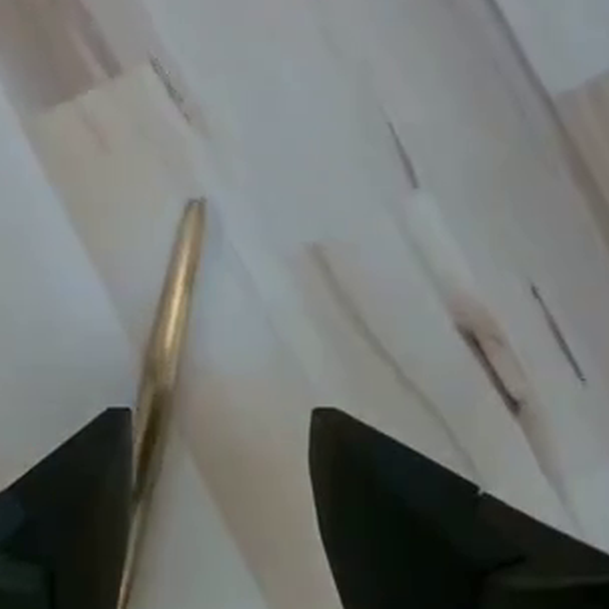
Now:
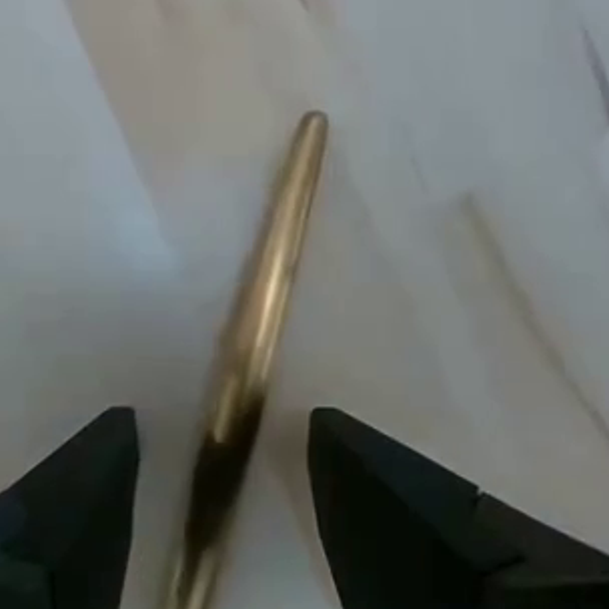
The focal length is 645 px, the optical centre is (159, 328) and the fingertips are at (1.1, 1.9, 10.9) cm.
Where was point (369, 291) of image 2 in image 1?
[245, 316]
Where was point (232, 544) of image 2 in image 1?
[155, 506]
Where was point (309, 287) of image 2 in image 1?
[201, 318]
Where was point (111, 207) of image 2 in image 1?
[62, 268]
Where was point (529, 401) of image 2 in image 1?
[369, 388]
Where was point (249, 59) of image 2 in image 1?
[153, 161]
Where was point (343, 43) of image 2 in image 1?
[217, 147]
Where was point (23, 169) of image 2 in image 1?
[1, 246]
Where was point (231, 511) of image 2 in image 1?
[157, 482]
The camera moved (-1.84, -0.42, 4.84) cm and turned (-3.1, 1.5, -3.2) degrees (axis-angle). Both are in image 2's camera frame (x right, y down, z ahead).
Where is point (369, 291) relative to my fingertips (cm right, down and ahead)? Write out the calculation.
Match in image 1: (245, 316)
Lens distortion: small
Without the rotation = (245, 316) rotated by (3.1, -1.5, 3.2) degrees = (230, 285)
Disparity in x = 230 - 369 = -139 px
Pixels from centre = 230 - 159 = 71 px
Depth = (focal length * move right - pixels from centre * move ahead) / disparity = (645 * (-1.84) - 71 * 4.84) / (-139) = (-1186.8 - 343.64) / (-139) = -1530.44 / (-139) = 11.0 cm
Right of the camera = (x - centre x) * depth / focal length = (369 - 159) * 11.0 / 645 = 3.6 cm
Down from the camera = (y - centre y) * depth / focal length = (291 - 328) * 11.0 / 645 = -0.6 cm
From the fingertips = (right, down, depth) - fingertips = (3.6, -0.6, 11.0) - (1.1, 1.9, 10.9) = (2.5, -2.5, 0.1) cm
Between the fingers? no
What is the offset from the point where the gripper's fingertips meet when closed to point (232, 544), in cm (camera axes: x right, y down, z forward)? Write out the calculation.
Match in image 1: (155, 506)
Lens distortion: small
Without the rotation = (155, 506) rotated by (3.1, -1.5, 3.2) degrees = (129, 468)
Disparity in x = 129 - 232 = -103 px
Pixels from centre = 129 - 159 = -30 px
Depth = (focal length * move right - pixels from centre * move ahead) / disparity = (645 * (-1.84) - (-30) * 4.84) / (-103) = (-1186.8 - (-145.2)) / (-103) = -1041.6 / (-103) = 10.1 cm
Right of the camera = (x - centre x) * depth / focal length = (232 - 159) * 10.1 / 645 = 1.1 cm
Down from the camera = (y - centre y) * depth / focal length = (544 - 328) * 10.1 / 645 = 3.4 cm
From the fingertips = (right, down, depth) - fingertips = (1.1, 3.4, 10.1) - (1.1, 1.9, 10.9) = (0.0, 1.5, -0.8) cm
Between the fingers? maybe
